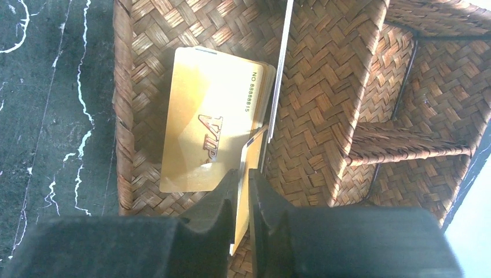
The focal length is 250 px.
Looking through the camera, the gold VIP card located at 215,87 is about 146 millimeters away.
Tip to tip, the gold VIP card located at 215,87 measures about 86 millimeters.
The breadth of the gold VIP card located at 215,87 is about 54 millimeters.
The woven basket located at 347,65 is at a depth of 133 millimeters.
